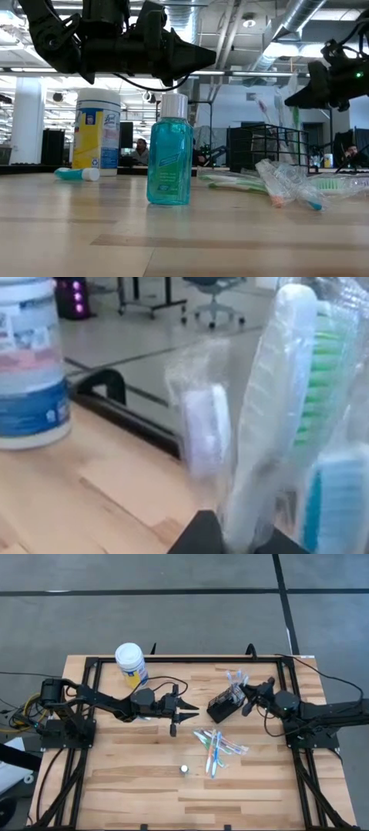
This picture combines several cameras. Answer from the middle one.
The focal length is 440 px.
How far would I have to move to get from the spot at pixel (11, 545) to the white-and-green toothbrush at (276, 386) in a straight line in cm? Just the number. 33.5
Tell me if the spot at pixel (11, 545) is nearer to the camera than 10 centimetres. no
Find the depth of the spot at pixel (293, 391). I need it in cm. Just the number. 7.9
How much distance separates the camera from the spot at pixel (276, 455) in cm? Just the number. 8.2
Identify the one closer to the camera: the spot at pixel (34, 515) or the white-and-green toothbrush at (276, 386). white-and-green toothbrush at (276, 386)
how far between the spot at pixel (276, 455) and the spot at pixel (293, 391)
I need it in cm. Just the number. 1.2
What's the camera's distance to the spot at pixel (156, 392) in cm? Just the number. 309.3
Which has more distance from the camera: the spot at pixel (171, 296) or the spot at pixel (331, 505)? spot at pixel (171, 296)
